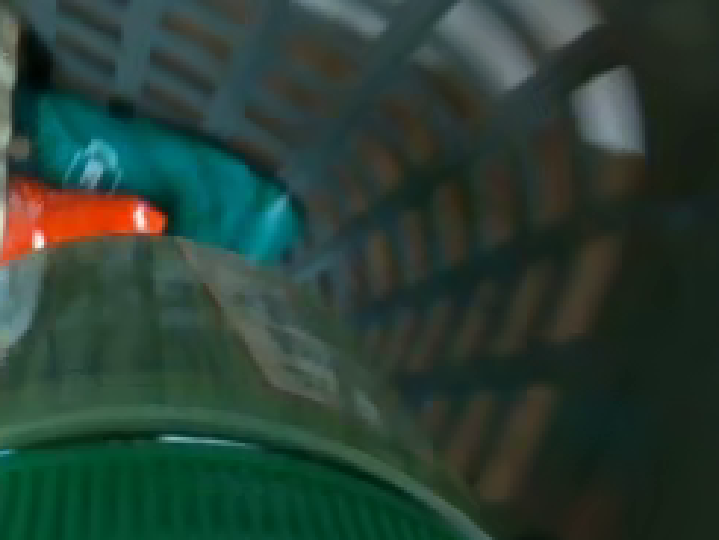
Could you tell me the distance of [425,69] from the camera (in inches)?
10.21

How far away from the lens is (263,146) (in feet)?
1.060

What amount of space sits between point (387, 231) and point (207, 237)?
6.0 cm

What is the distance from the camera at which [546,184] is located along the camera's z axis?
0.238m

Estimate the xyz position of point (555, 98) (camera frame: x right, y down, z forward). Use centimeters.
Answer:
(4.3, -3.9, 23.2)

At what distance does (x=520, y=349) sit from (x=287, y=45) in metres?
0.113

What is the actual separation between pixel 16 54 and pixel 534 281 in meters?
0.187

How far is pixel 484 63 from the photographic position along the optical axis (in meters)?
0.245

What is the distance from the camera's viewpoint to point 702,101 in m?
0.202

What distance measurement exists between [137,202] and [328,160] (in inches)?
2.51

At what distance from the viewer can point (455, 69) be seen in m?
0.253

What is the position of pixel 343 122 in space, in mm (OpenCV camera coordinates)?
(-6, -44, 295)

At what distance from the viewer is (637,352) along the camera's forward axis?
0.196 m

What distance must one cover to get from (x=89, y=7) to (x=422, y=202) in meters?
0.125

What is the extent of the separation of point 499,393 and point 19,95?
19.1 cm

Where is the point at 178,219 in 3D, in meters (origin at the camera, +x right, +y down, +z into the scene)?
(-0.060, -0.017, 0.311)

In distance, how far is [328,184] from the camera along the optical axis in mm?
318

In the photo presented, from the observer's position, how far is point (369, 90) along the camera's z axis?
279 millimetres

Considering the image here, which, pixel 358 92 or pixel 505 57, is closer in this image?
pixel 505 57
